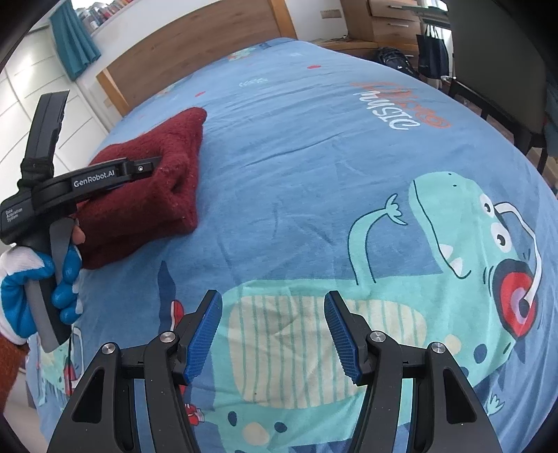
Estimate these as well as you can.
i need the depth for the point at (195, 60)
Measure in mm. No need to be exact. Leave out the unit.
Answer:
1147
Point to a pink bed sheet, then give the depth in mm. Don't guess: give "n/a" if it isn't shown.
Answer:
n/a
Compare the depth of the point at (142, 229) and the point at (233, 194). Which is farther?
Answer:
point at (233, 194)
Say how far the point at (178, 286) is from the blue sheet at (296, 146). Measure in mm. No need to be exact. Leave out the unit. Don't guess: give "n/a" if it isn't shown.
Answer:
205
